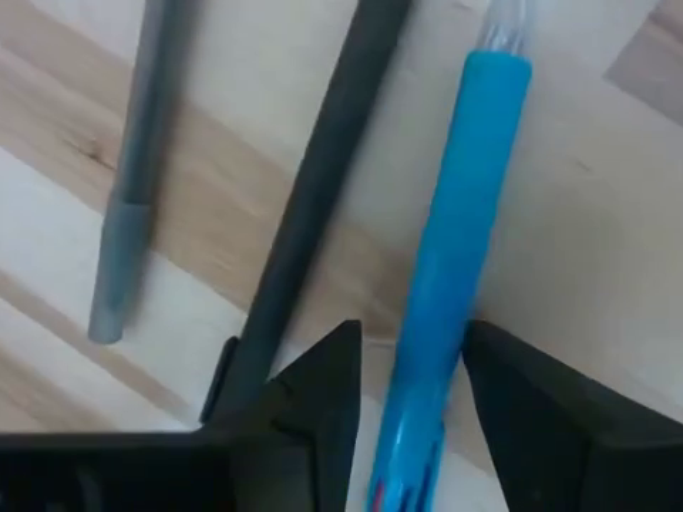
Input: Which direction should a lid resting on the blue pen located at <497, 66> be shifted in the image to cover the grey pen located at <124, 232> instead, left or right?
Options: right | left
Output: left
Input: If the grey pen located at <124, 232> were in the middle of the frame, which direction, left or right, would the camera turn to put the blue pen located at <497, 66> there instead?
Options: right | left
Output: right
